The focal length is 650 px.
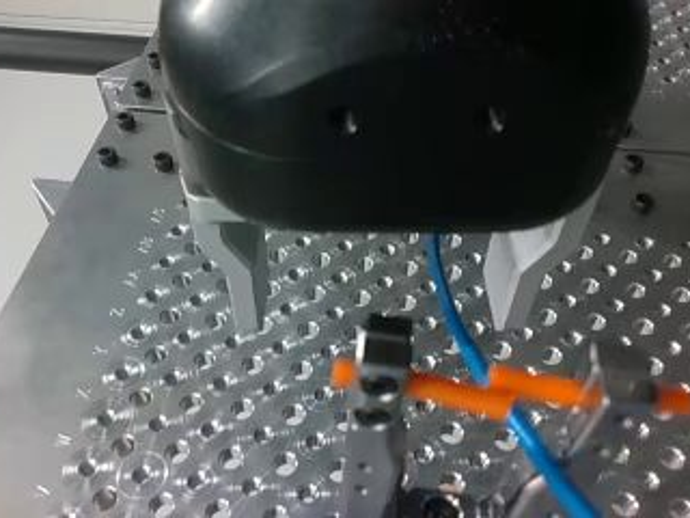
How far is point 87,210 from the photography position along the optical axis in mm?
320

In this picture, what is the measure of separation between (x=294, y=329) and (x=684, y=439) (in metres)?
0.155

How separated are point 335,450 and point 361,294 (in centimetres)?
7.5

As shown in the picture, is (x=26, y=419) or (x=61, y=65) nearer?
(x=26, y=419)

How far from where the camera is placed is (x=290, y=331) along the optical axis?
27.4cm

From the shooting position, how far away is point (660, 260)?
30.6 cm

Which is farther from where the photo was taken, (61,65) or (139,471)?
(61,65)

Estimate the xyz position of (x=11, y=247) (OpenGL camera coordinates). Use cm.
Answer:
(-18.6, 0.7, -36.4)

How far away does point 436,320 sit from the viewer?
281 millimetres

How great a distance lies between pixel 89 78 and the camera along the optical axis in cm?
47.6

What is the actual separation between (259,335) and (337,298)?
3.8 cm

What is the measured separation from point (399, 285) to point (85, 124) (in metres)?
0.272

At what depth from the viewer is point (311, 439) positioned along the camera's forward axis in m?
0.242

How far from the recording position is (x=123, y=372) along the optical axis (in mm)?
260

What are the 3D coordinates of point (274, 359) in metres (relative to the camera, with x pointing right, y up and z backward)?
(-0.029, -0.041, -0.265)

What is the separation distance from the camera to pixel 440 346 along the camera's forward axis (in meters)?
0.271

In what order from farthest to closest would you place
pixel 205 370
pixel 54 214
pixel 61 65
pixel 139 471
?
pixel 61 65 > pixel 54 214 > pixel 205 370 > pixel 139 471
